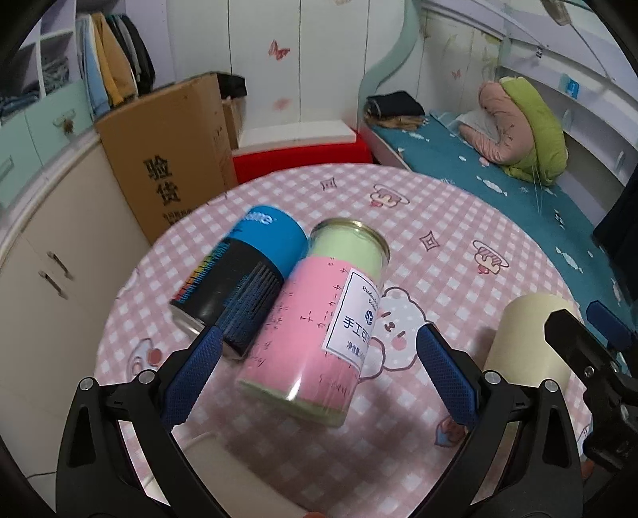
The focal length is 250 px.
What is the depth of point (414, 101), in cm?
113.4
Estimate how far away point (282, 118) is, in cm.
132.5
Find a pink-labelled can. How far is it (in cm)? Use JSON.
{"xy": [304, 362], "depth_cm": 11.0}
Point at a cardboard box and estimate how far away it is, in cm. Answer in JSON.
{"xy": [233, 106], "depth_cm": 101.3}
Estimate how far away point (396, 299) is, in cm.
20.6
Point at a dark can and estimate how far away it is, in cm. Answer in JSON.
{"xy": [233, 288], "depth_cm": 14.5}
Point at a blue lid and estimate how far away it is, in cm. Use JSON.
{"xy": [266, 229], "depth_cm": 17.5}
